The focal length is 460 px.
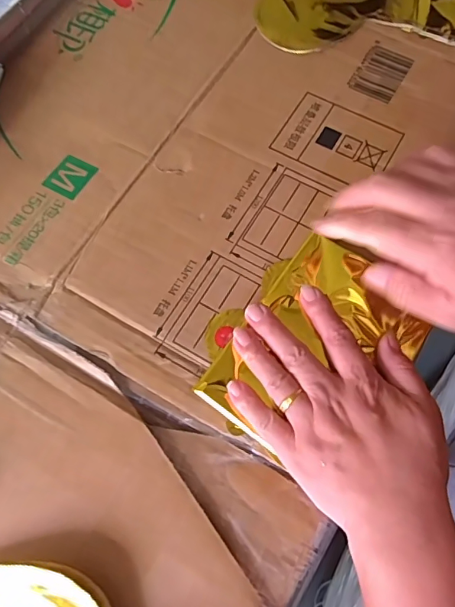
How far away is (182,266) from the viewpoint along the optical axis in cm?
34.4

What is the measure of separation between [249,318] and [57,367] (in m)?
0.135

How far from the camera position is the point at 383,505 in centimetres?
23.6

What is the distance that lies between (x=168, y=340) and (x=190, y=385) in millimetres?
36

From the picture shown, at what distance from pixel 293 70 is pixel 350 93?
0.175 ft

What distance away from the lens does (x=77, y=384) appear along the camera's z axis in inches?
12.90

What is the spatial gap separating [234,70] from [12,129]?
0.196 metres

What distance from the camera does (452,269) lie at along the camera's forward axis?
219mm

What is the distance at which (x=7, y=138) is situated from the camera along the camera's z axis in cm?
41.5

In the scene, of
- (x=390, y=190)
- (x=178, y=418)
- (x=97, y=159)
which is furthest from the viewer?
(x=97, y=159)

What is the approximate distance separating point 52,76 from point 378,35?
297 mm

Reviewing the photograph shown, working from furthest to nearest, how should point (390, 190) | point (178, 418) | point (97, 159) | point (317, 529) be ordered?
point (97, 159) → point (178, 418) → point (317, 529) → point (390, 190)

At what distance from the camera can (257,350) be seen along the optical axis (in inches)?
11.87

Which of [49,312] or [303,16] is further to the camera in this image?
[303,16]

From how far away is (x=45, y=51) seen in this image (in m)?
0.449

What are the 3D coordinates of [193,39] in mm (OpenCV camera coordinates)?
(-28, -241, 419)

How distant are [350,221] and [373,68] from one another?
211mm

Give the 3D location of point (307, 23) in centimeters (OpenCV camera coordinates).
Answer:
(7.4, -25.2, 39.7)

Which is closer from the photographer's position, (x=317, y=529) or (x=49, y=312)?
(x=317, y=529)

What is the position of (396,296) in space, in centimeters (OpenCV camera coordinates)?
(9.7, -0.4, 25.0)

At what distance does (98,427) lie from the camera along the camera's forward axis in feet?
1.032

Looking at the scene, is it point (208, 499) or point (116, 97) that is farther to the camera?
point (116, 97)

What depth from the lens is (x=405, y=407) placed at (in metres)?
0.262
